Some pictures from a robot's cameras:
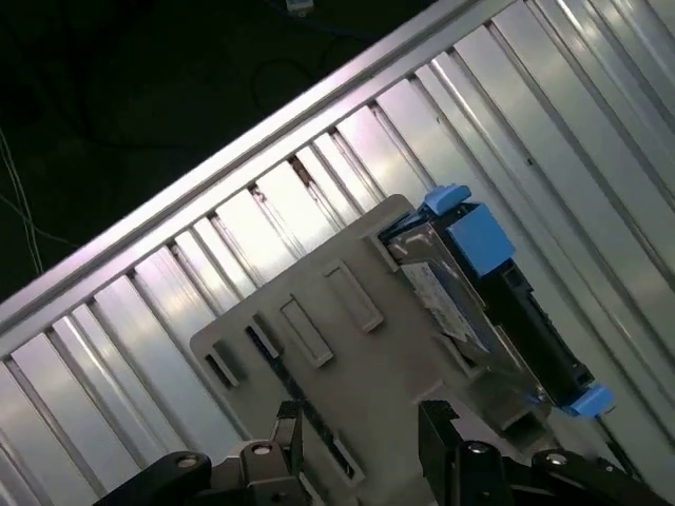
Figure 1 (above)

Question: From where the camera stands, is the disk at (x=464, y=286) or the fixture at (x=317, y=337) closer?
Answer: Going with the disk.

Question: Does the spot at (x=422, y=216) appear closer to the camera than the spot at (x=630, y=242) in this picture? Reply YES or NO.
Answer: YES

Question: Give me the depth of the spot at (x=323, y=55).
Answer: The camera is 46.3 inches from the spot at (x=323, y=55).

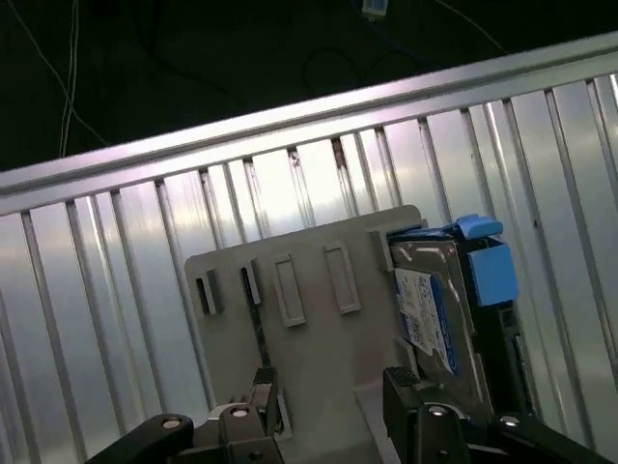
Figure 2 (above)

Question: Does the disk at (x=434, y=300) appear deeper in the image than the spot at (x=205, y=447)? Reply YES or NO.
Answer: YES

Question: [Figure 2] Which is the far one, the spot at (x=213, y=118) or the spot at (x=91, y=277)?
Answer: The spot at (x=213, y=118) sits farther back.

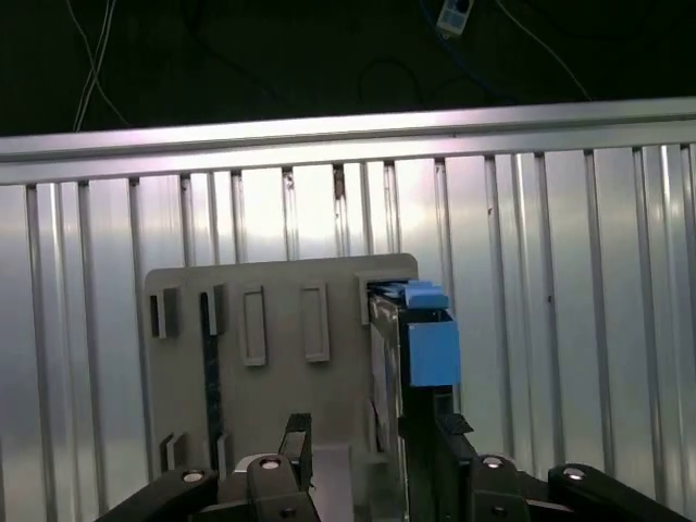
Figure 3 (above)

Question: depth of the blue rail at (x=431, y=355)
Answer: 6.9 inches from the camera.

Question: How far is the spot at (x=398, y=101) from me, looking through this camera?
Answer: Somewhere near 46.0 inches.

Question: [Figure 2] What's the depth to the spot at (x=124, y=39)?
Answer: I'd say 45.9 inches.

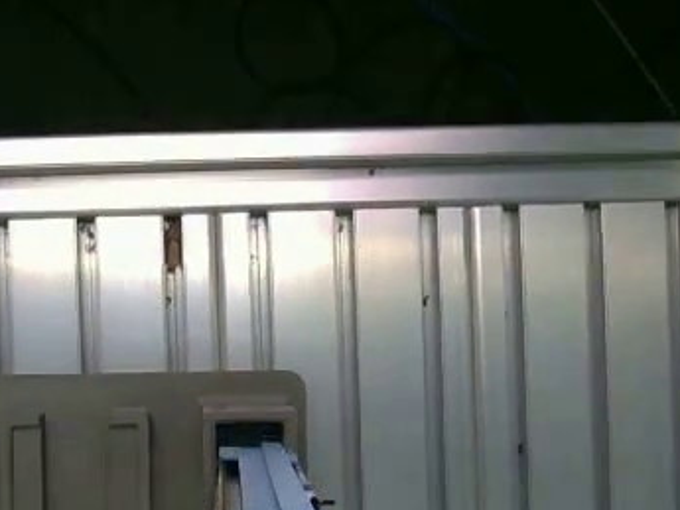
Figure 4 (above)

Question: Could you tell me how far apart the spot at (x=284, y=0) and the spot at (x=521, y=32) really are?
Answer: I'd say 14.6 inches.

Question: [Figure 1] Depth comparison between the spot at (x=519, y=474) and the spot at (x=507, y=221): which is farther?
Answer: The spot at (x=507, y=221).

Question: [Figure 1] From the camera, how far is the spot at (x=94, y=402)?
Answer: Estimated at 13.0 inches.

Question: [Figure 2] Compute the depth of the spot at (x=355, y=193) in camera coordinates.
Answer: I'd estimate 13.3 inches.

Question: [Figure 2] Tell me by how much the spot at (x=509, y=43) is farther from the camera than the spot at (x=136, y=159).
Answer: I'd say 33.5 inches.

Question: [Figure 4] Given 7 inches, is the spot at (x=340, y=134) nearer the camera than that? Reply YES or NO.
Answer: NO

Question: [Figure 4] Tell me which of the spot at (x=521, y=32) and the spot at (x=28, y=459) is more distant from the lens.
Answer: The spot at (x=521, y=32) is deeper.

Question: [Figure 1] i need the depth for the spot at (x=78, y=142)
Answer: Close to 45.7 inches.

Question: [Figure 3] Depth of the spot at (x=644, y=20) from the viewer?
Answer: 46.5 inches.

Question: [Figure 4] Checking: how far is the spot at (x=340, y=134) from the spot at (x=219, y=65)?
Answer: It's about 35.1 inches.

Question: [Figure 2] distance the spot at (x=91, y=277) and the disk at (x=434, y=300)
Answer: Approximately 11.1 inches.

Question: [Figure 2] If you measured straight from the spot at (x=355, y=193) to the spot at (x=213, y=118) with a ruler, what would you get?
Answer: About 37.4 inches, straight-line.

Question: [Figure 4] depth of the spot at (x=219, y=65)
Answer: Somewhere near 47.8 inches.

